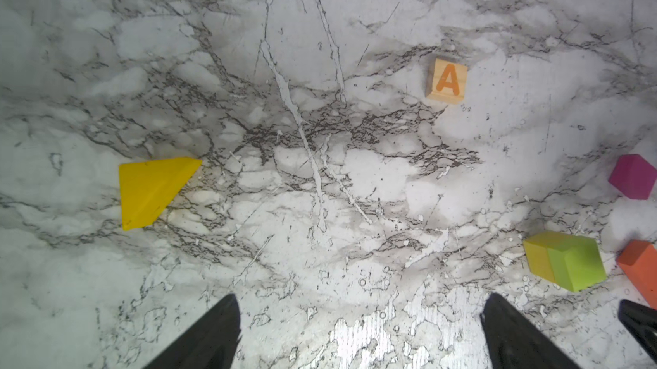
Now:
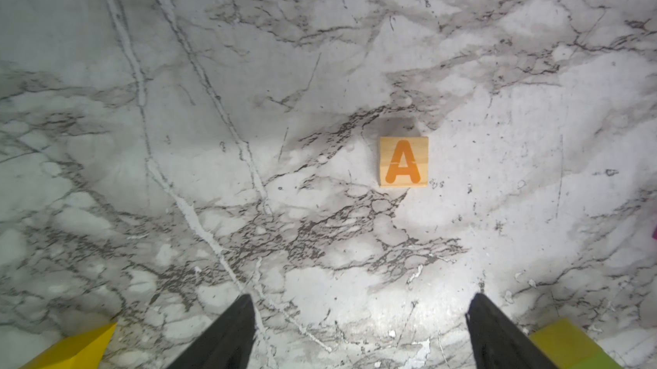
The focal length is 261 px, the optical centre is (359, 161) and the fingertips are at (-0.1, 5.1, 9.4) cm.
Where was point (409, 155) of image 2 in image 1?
[454, 75]
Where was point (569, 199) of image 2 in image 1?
[554, 140]
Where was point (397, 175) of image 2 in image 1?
[444, 86]
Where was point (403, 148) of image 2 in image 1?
[450, 69]
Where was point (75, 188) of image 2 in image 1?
[201, 48]
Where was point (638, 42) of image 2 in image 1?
[597, 47]
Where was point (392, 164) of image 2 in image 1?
[441, 78]
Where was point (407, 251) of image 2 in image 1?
[439, 153]
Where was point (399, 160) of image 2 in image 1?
[446, 76]
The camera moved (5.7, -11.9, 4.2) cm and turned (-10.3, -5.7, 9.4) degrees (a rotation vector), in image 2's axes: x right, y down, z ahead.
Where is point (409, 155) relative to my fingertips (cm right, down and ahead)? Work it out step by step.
Same point in image 1: (454, 75)
Lens distortion: small
With the camera's turn undone = (454, 75) rotated by (10.3, 5.7, -9.4) degrees = (473, -5)
Parallax in y = -5 - 155 = -160 px
Pixels from centre = -5 - 161 = -166 px
Depth = (focal length * move down - pixels from centre * move ahead) / parallax = (261 * (-11.9) - (-166) * 4.2) / (-160) = (-3105.9 - (-697.2)) / (-160) = -2408.7 / (-160) = 15.1 cm
Right of the camera = (x - centre x) * depth / focal length = (409 - 359) * 15.1 / 261 = 2.9 cm
Down from the camera = (y - centre y) * depth / focal length = (155 - 161) * 15.1 / 261 = -0.3 cm
Offset = (right, down, depth) - fingertips = (2.9, -0.3, 15.1) - (-0.1, 5.1, 9.4) = (3.0, -5.4, 5.7) cm
Between the fingers? no
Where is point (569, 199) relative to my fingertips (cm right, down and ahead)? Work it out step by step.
Same point in image 1: (554, 140)
Lens distortion: small
With the camera's turn undone = (554, 140) rotated by (10.3, 5.7, -9.4) degrees = (597, 49)
Parallax in y = 49 - 199 = -150 px
Pixels from centre = 49 - 161 = -112 px
Depth = (focal length * move down - pixels from centre * move ahead) / parallax = (261 * (-11.9) - (-112) * 4.2) / (-150) = (-3105.9 - (-470.4)) / (-150) = -2635.5 / (-150) = 17.6 cm
Right of the camera: about 14.2 cm
Down from the camera: about 2.4 cm
Offset = (right, down, depth) - fingertips = (14.2, 2.4, 17.6) - (-0.1, 5.1, 9.4) = (14.3, -2.7, 8.2) cm
Between the fingers? no
